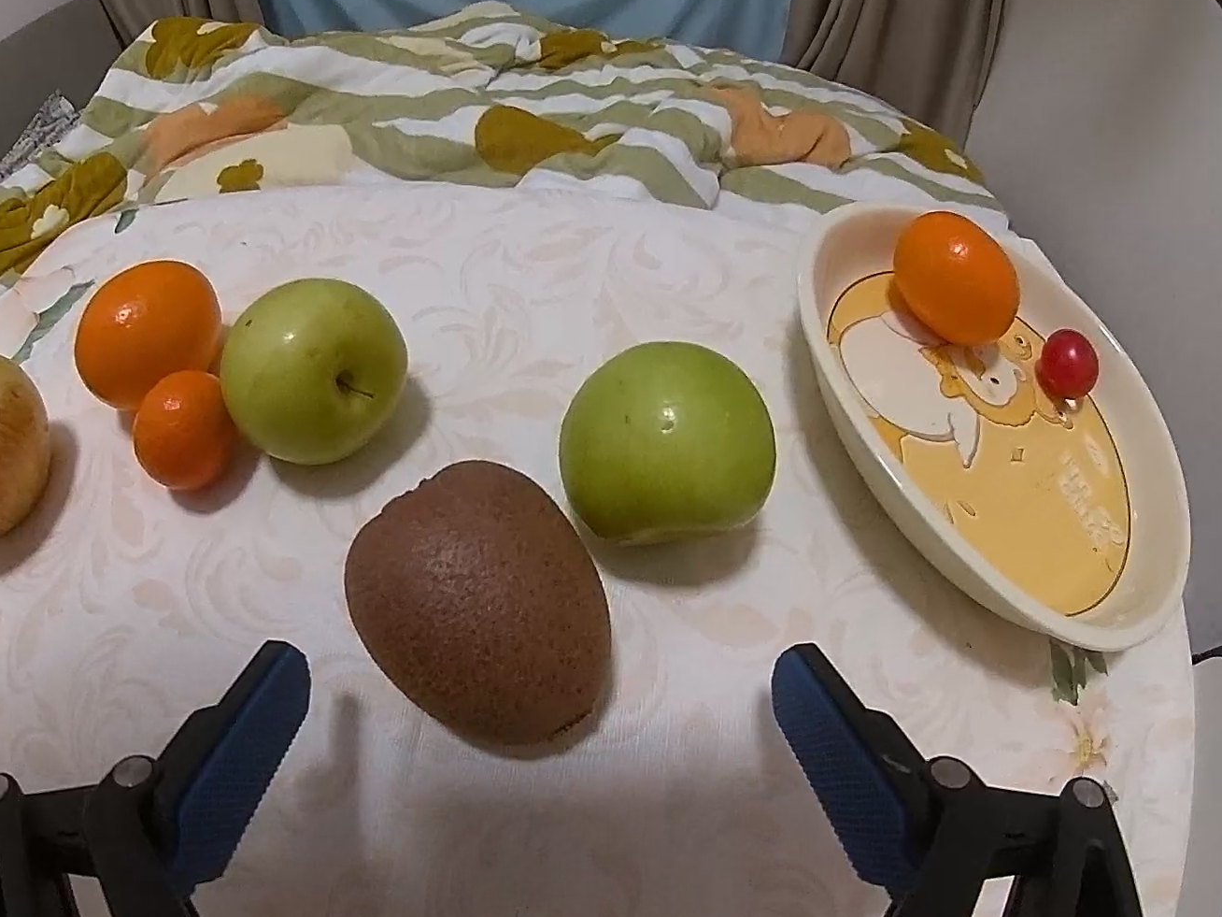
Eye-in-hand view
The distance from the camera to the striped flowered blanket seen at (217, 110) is 0.616 m.
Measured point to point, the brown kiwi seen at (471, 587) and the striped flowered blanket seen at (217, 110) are 0.905 m apart.
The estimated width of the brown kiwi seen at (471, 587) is 0.050 m.
